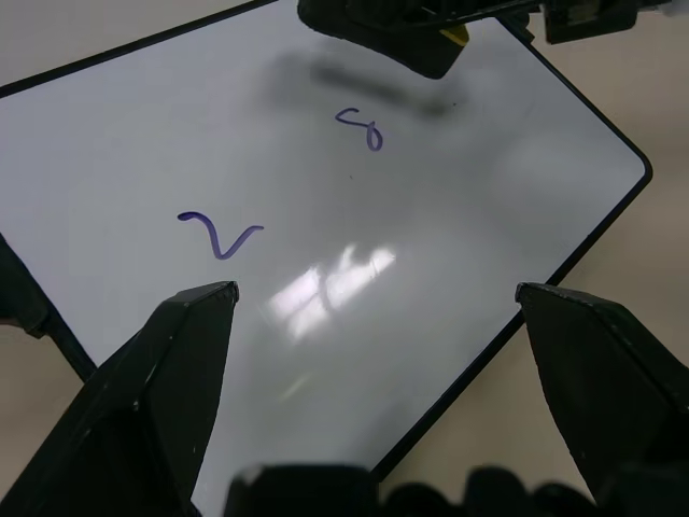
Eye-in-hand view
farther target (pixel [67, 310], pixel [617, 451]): pixel [67, 310]
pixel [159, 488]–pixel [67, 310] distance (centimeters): 9.1
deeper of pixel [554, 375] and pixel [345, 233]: pixel [345, 233]
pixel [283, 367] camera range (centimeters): 14.5
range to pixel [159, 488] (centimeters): 6.6
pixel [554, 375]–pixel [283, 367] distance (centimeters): 8.7
